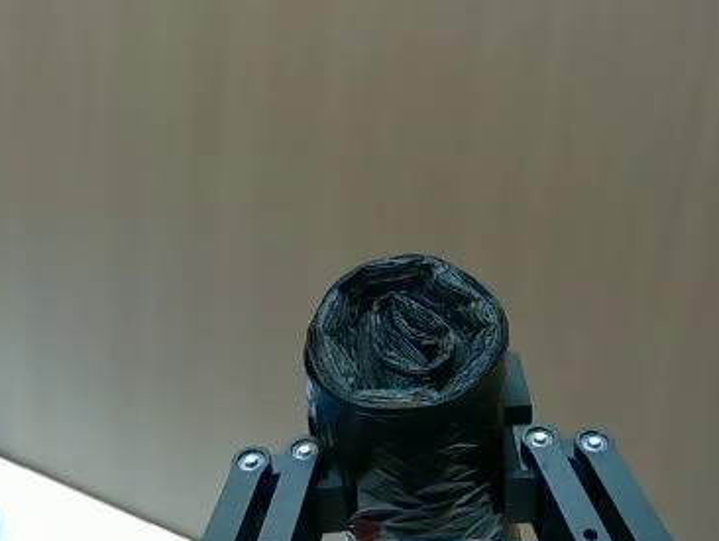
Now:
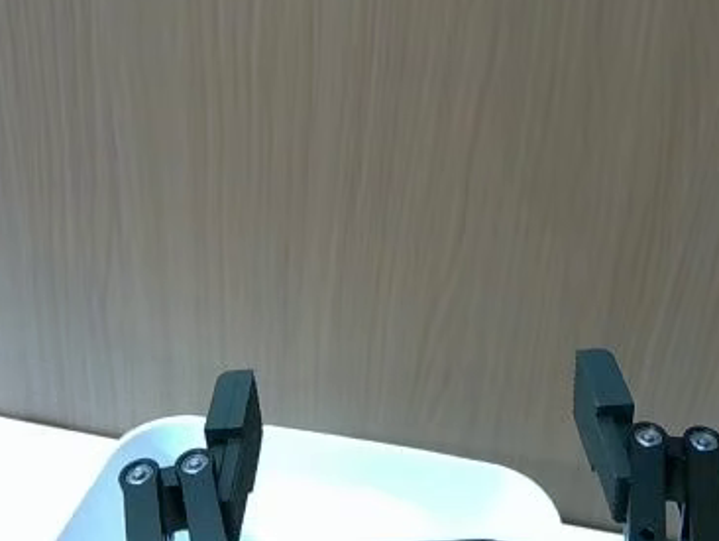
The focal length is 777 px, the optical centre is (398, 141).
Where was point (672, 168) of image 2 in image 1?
out of view
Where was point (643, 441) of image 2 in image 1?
on the gripper
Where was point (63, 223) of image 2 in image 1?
hidden
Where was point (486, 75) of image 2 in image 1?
out of view
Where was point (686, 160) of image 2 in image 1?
out of view
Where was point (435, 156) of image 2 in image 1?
out of view
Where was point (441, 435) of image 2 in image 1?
out of view
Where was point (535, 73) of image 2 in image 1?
out of view
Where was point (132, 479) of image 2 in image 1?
on the gripper
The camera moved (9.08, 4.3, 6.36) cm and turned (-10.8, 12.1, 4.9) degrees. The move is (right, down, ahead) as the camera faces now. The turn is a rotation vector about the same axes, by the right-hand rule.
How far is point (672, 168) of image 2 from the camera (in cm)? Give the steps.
Same point in image 1: out of view, so can't triangulate
Depth by eye ≈ 35.6 cm
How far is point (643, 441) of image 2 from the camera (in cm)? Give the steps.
Same point in image 1: it moves with the camera, so can't triangulate
Depth by eye ≈ 14.0 cm
